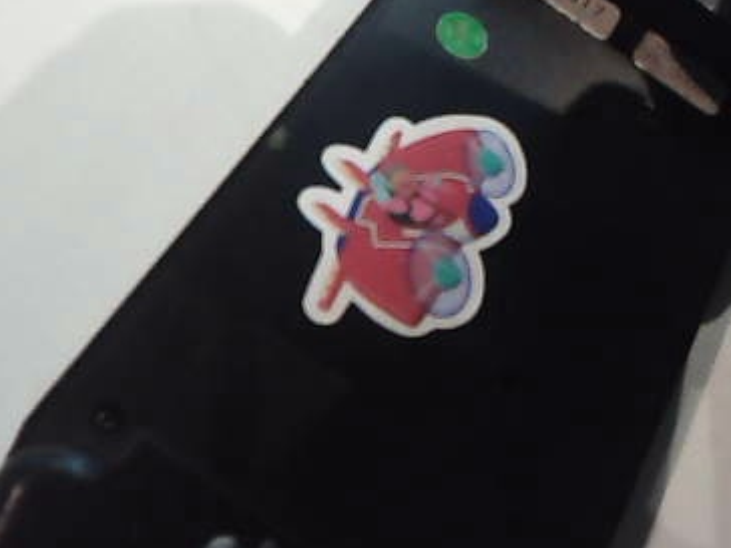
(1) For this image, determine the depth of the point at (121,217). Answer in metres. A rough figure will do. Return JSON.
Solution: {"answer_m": 0.16}
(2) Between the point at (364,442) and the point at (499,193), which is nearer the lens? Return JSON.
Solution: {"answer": "point at (364,442)"}
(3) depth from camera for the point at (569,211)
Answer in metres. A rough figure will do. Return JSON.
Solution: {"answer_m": 0.16}
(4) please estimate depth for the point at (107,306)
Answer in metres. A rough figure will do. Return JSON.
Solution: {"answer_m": 0.16}
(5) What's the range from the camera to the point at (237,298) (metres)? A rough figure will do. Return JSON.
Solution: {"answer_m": 0.14}
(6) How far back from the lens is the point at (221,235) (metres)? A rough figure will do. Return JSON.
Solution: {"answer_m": 0.14}
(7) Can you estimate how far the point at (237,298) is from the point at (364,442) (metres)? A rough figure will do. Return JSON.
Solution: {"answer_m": 0.03}
